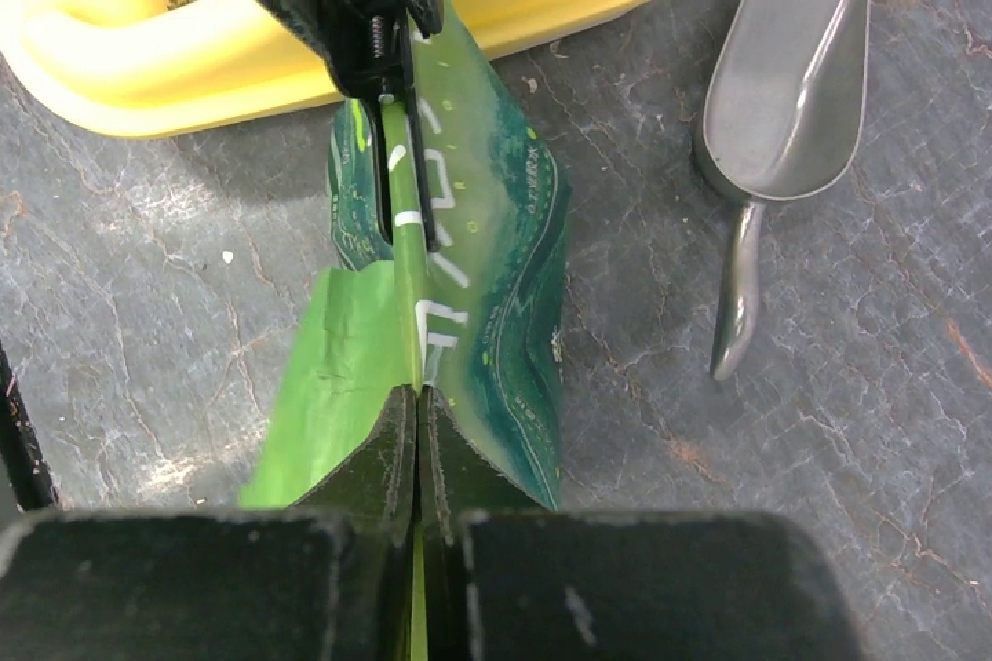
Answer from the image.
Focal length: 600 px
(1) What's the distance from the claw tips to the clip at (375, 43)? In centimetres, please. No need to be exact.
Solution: Approx. 9 cm
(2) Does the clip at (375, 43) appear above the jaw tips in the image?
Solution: Yes
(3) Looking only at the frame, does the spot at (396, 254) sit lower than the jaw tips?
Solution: No
